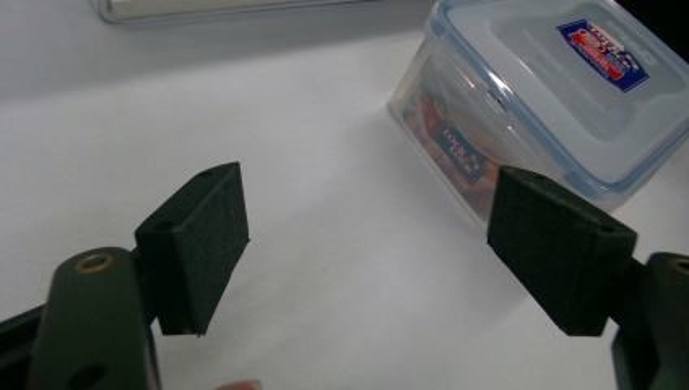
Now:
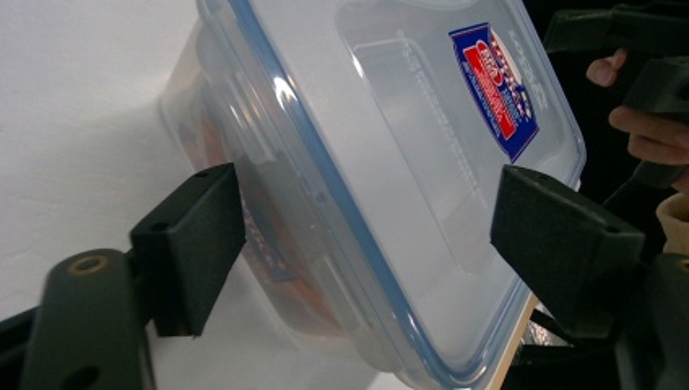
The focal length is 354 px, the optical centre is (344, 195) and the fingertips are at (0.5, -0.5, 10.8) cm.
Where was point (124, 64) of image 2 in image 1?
[370, 89]
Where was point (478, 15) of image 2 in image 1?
[577, 16]
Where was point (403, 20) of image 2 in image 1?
[525, 24]
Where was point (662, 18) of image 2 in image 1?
out of view
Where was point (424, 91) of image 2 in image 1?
[546, 55]
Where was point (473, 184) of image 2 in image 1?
[591, 99]
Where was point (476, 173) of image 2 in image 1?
[592, 93]
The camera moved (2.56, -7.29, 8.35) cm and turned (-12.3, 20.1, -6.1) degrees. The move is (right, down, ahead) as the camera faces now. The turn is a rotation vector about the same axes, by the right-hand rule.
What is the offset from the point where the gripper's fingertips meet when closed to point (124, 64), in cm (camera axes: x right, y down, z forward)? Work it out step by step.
Match in image 1: (370, 89)
Lens distortion: small
Without the rotation = (370, 89) rotated by (12.3, -20.1, 6.1) degrees = (257, -10)
Shift in x = 257 - 124 = 133 px
Pixels from centre = 257 - 344 = -87 px
Depth = (focal length * move right - pixels from centre * move ahead) / shift = (354 * 2.56 - (-87) * 8.35) / 133 = (906.24 - (-726.45)) / 133 = 1632.69 / 133 = 12.3 cm
Right of the camera = (x - centre x) * depth / focal length = (124 - 344) * 12.3 / 354 = -7.6 cm
Down from the camera = (y - centre y) * depth / focal length = (64 - 195) * 12.3 / 354 = -4.6 cm
From the fingertips = (right, down, depth) - fingertips = (-7.6, -4.6, 12.3) - (0.5, -0.5, 10.8) = (-8.1, -4.1, 1.5) cm
If I closed now, would that point be between the fingertips? no
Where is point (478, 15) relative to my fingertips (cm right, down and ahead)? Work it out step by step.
Match in image 1: (577, 16)
Lens distortion: small
Without the rotation = (577, 16) rotated by (12.3, -20.1, 6.1) degrees = (464, -32)
Shift in y = -32 - 15 = -47 px
Pixels from centre = -32 - 195 = -227 px
Depth = (focal length * move down - pixels from centre * move ahead) / shift = (354 * (-7.29) - (-227) * 8.35) / (-47) = (-2580.66 - (-1895.45)) / (-47) = -685.21 / (-47) = 14.6 cm
Right of the camera = (x - centre x) * depth / focal length = (478 - 344) * 14.6 / 354 = 5.5 cm
Down from the camera = (y - centre y) * depth / focal length = (15 - 195) * 14.6 / 354 = -7.4 cm
From the fingertips = (right, down, depth) - fingertips = (5.5, -7.4, 14.6) - (0.5, -0.5, 10.8) = (5.0, -6.9, 3.8) cm
If I closed now, would that point be between the fingertips? no
